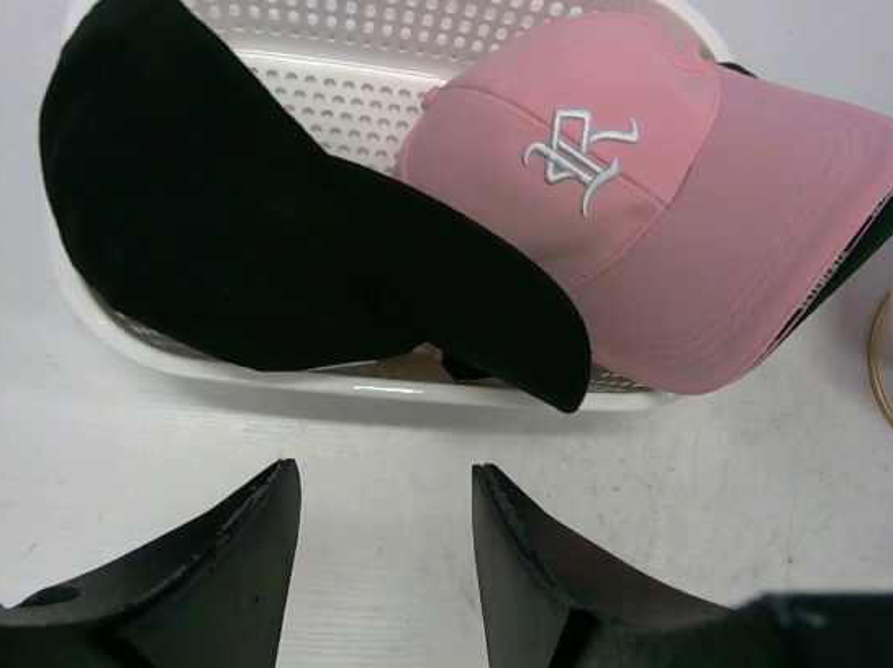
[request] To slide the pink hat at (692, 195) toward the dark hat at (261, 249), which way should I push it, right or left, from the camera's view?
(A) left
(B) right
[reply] (A) left
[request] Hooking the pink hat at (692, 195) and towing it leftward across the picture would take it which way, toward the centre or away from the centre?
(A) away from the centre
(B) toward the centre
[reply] (B) toward the centre
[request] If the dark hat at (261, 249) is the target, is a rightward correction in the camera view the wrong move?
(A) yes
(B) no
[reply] (A) yes
